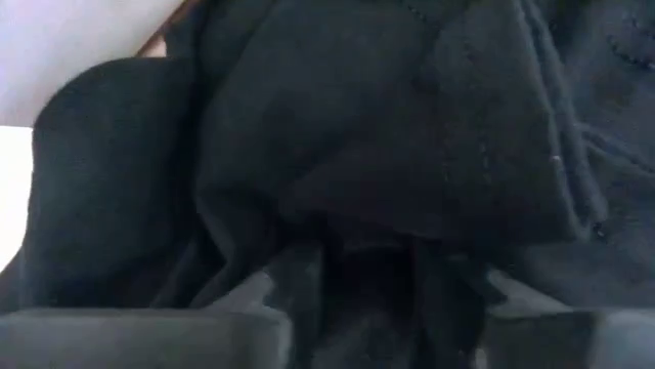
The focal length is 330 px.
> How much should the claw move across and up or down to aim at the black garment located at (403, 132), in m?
0.009 m to the right and 0.038 m up.
